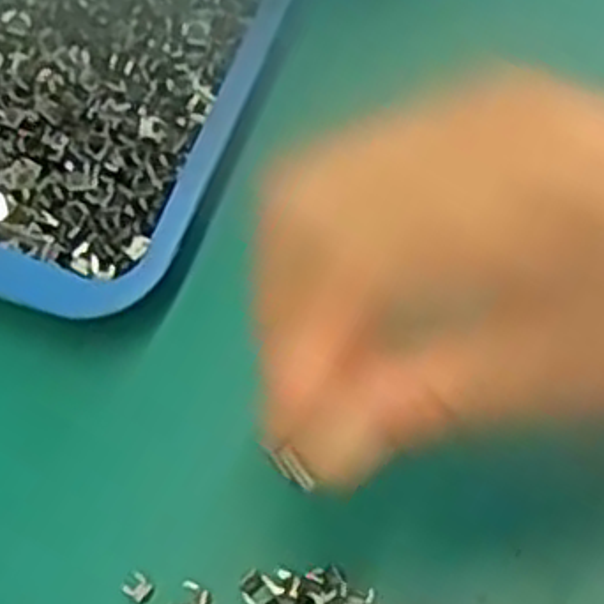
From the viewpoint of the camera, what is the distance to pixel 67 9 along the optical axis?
0.344m

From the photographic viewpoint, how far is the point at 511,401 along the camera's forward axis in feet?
0.740

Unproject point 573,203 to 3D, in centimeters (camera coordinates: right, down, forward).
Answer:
(4.6, -1.6, 20.0)

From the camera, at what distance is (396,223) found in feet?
0.660

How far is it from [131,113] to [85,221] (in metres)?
0.034

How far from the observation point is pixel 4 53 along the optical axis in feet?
1.117

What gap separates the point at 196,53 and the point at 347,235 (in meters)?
0.158

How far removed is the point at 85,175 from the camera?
32.9 centimetres

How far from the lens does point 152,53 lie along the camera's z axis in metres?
0.342

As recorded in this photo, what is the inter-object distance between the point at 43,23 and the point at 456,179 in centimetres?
18.4

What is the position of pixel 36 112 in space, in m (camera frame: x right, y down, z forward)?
(-0.074, -0.052, 0.334)

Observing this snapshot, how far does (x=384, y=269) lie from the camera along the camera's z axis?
0.202 meters

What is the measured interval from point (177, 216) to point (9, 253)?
0.153ft

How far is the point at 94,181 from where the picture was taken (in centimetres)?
32.9

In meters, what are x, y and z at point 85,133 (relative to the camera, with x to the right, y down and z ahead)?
(-0.060, -0.046, 0.332)

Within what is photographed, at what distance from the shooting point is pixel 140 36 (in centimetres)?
34.3

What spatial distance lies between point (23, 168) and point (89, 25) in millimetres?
47
